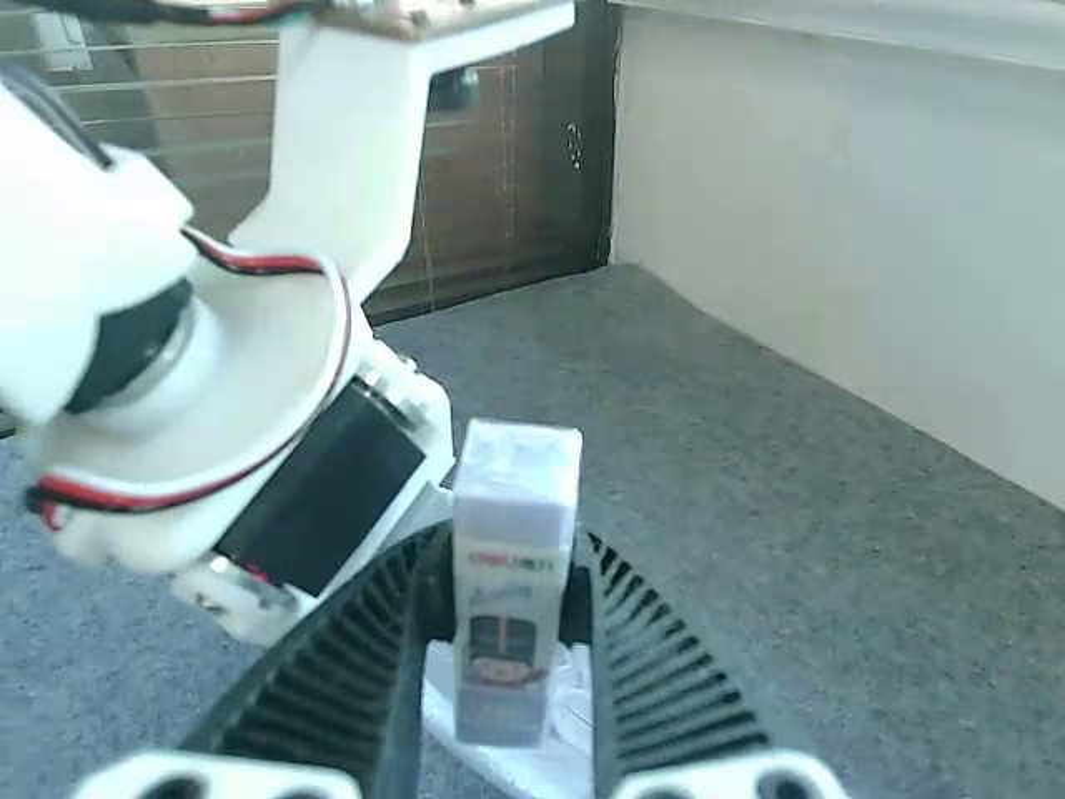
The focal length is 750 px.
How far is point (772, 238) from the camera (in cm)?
60.3
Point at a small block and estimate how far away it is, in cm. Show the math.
Pixel: (513, 500)
Edges: (455, 579), (565, 590)
Size in pixels = √((565 − 455)² + (590 − 579)²) = 111 px
Actual size ≈ 1.7 cm
Depth = focal length × actual size ÷ size in pixels = 750 × 1.7 ÷ 111 = 11.5 cm
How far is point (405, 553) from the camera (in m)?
0.116
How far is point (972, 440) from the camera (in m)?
0.503
